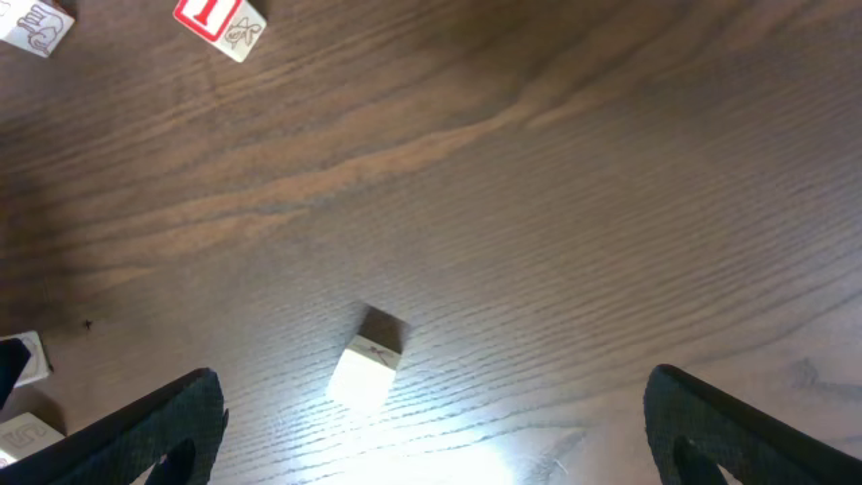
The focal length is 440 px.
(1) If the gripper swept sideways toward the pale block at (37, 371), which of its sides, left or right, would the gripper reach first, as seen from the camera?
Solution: right
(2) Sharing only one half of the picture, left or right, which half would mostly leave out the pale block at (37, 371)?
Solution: right
